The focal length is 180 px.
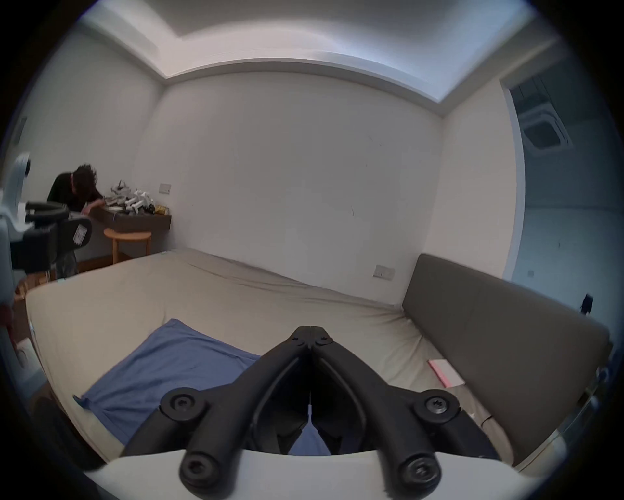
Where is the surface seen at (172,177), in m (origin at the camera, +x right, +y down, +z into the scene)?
(-1.376, -0.713, 1.389)

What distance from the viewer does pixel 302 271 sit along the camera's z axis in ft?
4.788

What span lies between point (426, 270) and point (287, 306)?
101.9 cm

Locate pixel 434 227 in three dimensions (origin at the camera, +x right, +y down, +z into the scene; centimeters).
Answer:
(99.9, -18.4, 128.5)

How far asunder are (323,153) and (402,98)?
1.012 meters

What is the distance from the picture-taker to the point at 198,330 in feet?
1.909

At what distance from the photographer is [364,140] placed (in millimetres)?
1294

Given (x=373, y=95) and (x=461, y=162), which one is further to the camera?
(x=373, y=95)

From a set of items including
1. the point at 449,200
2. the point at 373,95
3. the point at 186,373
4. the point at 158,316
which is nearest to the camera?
the point at 186,373

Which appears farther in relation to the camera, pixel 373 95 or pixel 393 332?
pixel 373 95

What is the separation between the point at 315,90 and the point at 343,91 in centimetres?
24.6

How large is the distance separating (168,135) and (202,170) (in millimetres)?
747

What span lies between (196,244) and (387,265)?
168.4 cm

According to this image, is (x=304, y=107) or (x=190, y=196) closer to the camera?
(x=304, y=107)

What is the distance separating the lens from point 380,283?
1.445m

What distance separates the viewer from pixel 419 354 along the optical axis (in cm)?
76.8

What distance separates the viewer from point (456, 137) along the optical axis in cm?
103.2

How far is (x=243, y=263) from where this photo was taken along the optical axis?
4.814ft

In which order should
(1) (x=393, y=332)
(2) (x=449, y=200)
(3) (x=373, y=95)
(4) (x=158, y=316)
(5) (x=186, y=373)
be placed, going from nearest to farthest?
(5) (x=186, y=373) → (4) (x=158, y=316) → (1) (x=393, y=332) → (2) (x=449, y=200) → (3) (x=373, y=95)

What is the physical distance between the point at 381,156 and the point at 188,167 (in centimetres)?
172.4

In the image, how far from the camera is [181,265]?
106.4cm

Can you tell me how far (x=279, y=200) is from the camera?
1389mm

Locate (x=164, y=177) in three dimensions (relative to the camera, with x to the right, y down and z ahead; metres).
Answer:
(-1.507, -0.738, 1.391)
